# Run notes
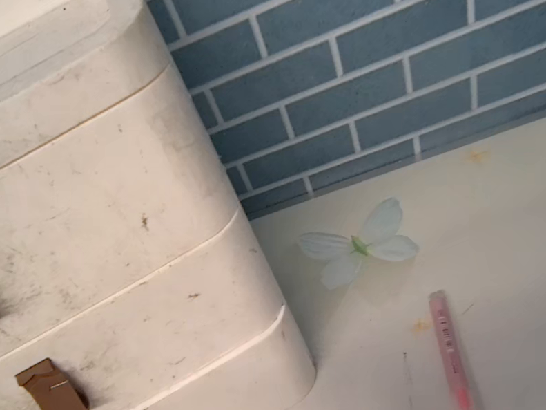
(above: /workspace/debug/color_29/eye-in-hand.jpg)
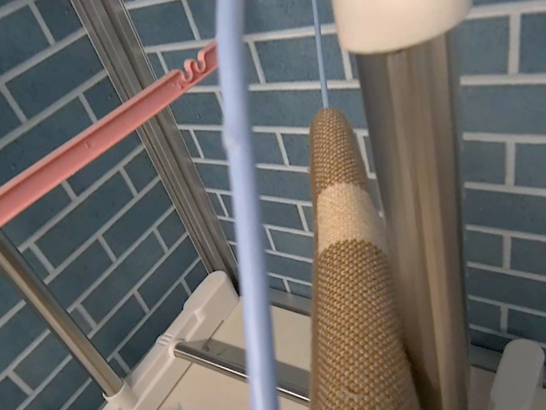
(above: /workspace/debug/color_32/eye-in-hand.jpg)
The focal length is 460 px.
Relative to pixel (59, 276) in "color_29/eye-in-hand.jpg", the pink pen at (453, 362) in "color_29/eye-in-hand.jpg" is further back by 83mm.
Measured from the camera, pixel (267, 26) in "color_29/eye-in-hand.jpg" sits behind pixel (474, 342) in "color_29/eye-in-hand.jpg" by 125mm.
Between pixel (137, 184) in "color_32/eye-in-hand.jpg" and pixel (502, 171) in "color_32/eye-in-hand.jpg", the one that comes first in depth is pixel (502, 171) in "color_32/eye-in-hand.jpg".
